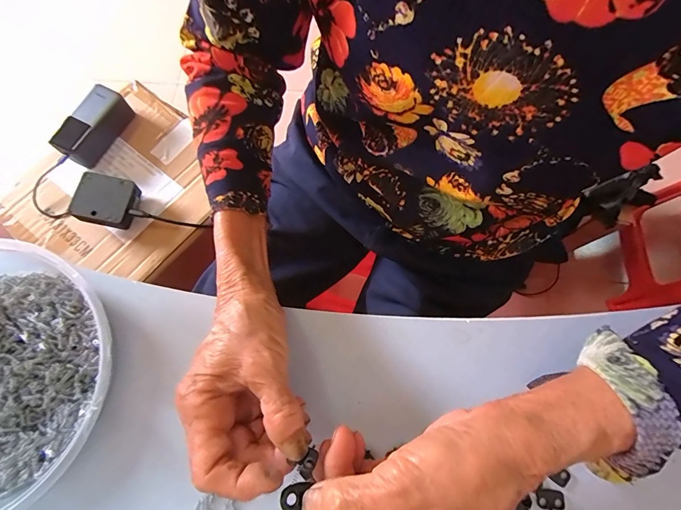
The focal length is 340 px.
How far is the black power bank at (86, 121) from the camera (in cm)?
57.5
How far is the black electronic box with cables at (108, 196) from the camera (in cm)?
53.2
